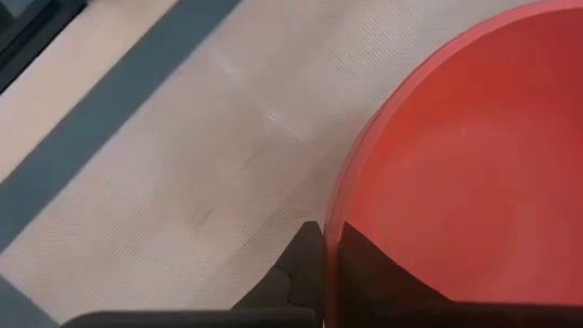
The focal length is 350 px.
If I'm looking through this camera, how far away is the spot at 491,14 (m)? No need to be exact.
approximately 0.20 metres
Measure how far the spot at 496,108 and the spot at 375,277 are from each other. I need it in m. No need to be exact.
approximately 0.10 metres
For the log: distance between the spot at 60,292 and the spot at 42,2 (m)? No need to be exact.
approximately 0.16 metres
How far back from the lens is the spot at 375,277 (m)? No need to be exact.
approximately 0.07 metres
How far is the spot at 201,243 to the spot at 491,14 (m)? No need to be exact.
approximately 0.21 metres
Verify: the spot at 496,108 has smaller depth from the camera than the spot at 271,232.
yes
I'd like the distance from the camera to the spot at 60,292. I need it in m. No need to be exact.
approximately 0.19 metres
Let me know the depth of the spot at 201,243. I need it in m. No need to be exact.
approximately 0.19 metres
